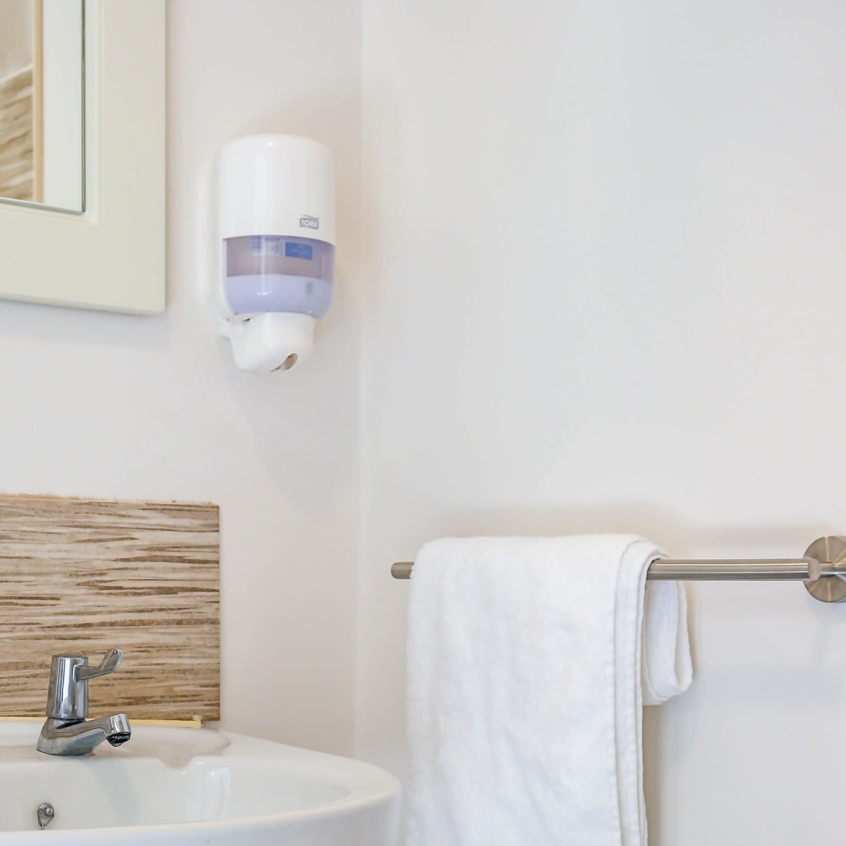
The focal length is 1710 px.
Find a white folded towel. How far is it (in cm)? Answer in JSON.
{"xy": [536, 719], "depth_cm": 136.3}
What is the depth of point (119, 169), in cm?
147.6
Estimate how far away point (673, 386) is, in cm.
139.8
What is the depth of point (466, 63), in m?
1.574
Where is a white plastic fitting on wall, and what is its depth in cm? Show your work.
Pixel: (273, 248)
Endpoints: (268, 371), (278, 134)
Apparent size = √((278 - 268)² + (371 - 134)²) = 237 px
True size ≈ 20.6 cm
Depth = focal length · true size / apparent size = 1710 · 20.6 / 237 = 148.6 cm
